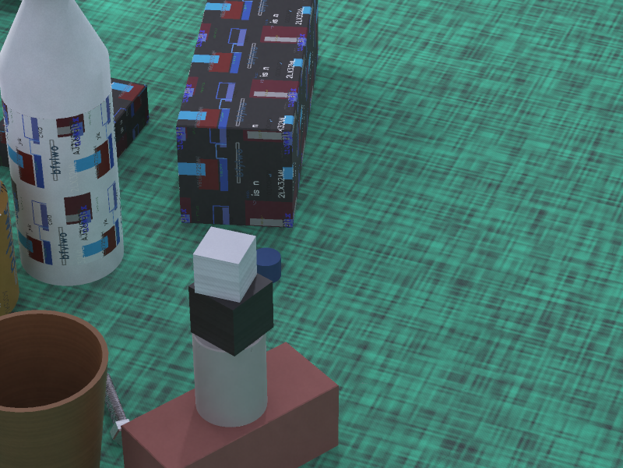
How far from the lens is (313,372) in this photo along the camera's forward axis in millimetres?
1024

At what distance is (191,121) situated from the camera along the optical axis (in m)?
1.163

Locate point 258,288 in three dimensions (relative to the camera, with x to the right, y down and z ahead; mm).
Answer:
(-26, 27, 951)

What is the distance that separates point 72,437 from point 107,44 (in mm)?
482

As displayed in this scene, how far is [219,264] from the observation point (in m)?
0.932

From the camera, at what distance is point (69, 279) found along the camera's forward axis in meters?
1.151

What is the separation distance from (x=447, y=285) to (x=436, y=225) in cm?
5.9

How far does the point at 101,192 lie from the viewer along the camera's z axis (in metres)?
1.126

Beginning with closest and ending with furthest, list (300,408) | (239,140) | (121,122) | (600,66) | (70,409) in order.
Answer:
(70,409) → (300,408) → (239,140) → (121,122) → (600,66)

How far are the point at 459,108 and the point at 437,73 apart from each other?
4.6 centimetres

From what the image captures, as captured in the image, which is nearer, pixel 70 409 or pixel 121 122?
pixel 70 409

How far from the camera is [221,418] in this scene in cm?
98.6

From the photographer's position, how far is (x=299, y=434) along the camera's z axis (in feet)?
3.331

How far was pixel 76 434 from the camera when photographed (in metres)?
0.955

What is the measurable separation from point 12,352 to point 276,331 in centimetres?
18.2

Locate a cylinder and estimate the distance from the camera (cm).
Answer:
[230,383], 97.1 cm

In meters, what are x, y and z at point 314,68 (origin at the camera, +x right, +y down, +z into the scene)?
(0.002, -0.113, 1.322)

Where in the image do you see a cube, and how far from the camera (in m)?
[225,264], 0.931 m

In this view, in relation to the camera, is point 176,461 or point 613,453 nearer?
point 176,461
